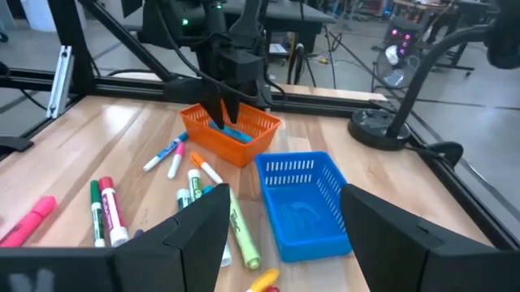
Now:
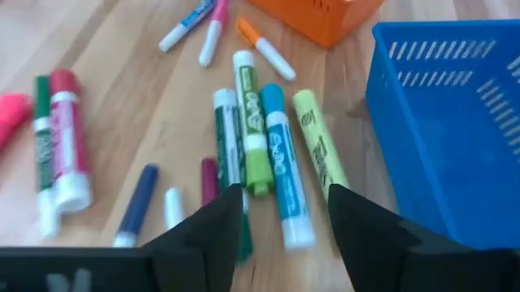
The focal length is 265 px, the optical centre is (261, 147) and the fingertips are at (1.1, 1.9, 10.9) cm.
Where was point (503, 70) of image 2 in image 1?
[321, 173]
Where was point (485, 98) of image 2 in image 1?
[319, 187]
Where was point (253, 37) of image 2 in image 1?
[199, 162]
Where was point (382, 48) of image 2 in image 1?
[259, 166]
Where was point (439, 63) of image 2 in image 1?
[293, 171]
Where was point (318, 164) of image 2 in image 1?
[233, 222]
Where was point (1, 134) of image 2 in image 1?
[37, 219]
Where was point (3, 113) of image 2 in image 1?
[40, 207]
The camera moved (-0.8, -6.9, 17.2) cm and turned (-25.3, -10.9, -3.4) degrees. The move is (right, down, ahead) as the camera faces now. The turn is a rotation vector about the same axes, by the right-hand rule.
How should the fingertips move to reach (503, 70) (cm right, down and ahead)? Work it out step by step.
Match in image 1: (321, 173)
Lens distortion: small
Without the rotation = (321, 173) rotated by (25.3, 10.9, 3.4) degrees = (385, 55)
Shift in x = 385 − 503 = -118 px
Pixels from centre = 385 − 261 = 124 px
Depth = (focal length × move right − pixels from centre × move ahead) ÷ shift = (265 × (-0.8) − 124 × 17.2) ÷ (-118) = (-212 − 2132.8) ÷ (-118) = -2344.8 ÷ (-118) = 19.9 cm
Right of the camera ≈ 18.4 cm
Down from the camera ≈ -5.9 cm
Offset = (right, down, depth) − fingertips = (18.4, -5.9, 19.9) − (1.1, 1.9, 10.9) = (17.3, -7.8, 9.0) cm
Between the fingers? no
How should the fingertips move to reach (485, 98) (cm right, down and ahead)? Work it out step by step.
Match in image 1: (319, 187)
Lens distortion: small
Without the rotation = (319, 187) rotated by (25.3, 10.9, 3.4) degrees = (379, 71)
Shift in x = 379 − 485 = -106 px
Pixels from centre = 379 − 261 = 118 px
Depth = (focal length × move right − pixels from centre × move ahead) ÷ shift = (265 × (-0.8) − 118 × 17.2) ÷ (-106) = (-212 − 2029.6) ÷ (-106) = -2241.6 ÷ (-106) = 21.1 cm
Right of the camera ≈ 18.1 cm
Down from the camera ≈ -4.0 cm
Offset = (right, down, depth) − fingertips = (18.1, -4.0, 21.1) − (1.1, 1.9, 10.9) = (17.0, -5.9, 10.2) cm
Between the fingers? no
